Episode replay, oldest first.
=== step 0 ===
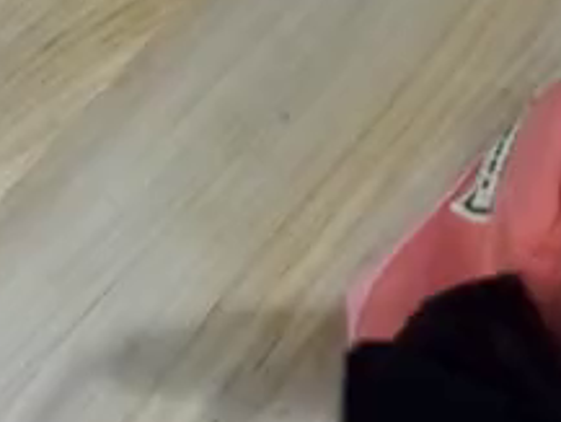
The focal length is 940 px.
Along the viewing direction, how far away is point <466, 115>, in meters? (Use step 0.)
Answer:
0.279 m
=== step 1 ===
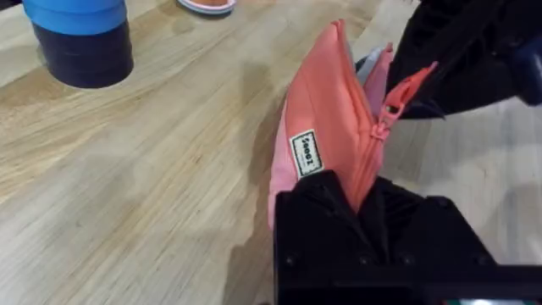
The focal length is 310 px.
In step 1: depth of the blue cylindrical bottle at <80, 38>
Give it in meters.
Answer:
0.245 m
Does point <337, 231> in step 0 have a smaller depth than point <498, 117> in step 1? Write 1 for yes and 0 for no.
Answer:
1
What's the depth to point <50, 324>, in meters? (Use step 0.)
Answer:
0.284 m
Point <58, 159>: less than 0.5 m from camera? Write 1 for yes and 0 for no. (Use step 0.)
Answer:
1
